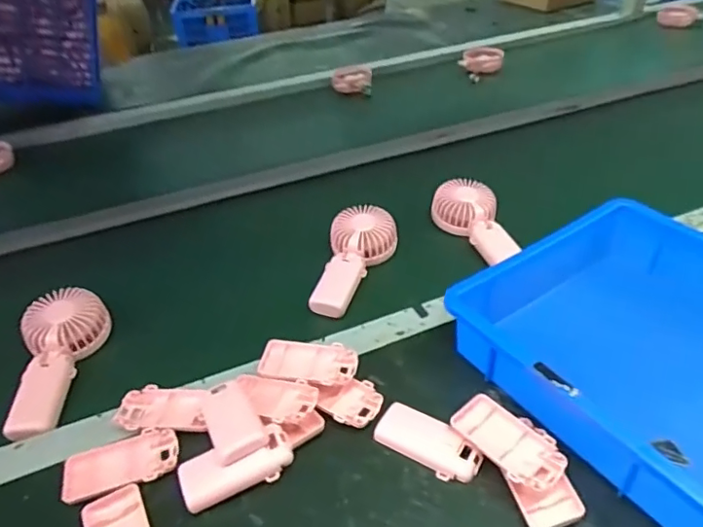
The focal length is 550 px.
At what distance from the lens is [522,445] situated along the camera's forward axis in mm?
470

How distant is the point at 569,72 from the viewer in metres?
1.341

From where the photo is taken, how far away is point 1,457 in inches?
19.45

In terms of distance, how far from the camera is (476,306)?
1.866 feet

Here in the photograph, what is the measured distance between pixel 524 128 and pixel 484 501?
758 mm

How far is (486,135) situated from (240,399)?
0.707 meters

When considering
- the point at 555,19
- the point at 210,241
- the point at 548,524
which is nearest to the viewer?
the point at 548,524

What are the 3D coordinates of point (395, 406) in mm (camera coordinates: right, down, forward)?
(42, 135, 518)

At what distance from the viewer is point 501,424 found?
48.5cm

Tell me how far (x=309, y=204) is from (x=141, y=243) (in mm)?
286

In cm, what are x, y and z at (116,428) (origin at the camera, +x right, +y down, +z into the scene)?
(-21.6, 15.2, 50.7)

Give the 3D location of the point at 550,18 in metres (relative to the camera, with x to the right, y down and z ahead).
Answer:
(0.552, -0.678, 1.525)

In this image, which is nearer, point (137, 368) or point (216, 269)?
point (137, 368)

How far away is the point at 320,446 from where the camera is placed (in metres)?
0.495

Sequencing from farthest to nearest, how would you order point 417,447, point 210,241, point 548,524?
point 210,241 → point 417,447 → point 548,524

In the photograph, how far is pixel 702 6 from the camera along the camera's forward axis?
1.416 metres

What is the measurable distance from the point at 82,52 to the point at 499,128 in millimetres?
861

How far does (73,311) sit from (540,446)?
0.490 m

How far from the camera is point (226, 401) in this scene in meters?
0.510

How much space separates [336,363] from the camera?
56.1cm

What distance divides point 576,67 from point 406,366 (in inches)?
42.83

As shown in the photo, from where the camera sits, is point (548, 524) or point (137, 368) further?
point (137, 368)

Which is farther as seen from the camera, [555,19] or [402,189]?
[555,19]
